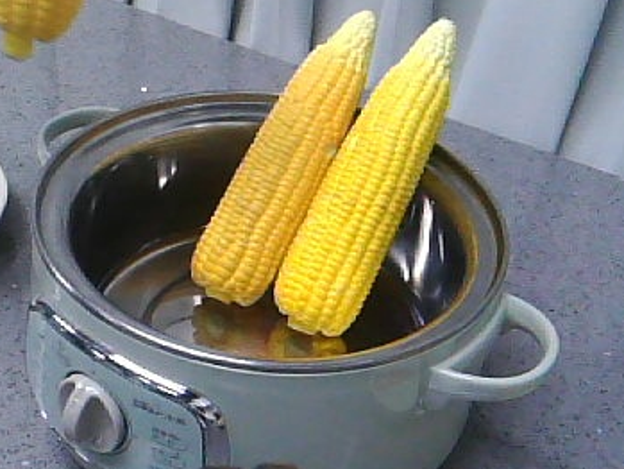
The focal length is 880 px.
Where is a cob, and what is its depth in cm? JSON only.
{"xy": [240, 249], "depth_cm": 48.0}
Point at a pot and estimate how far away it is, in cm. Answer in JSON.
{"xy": [161, 382], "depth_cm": 37.4}
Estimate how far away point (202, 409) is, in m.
0.37
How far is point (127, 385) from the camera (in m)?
0.38
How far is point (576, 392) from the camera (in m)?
0.55
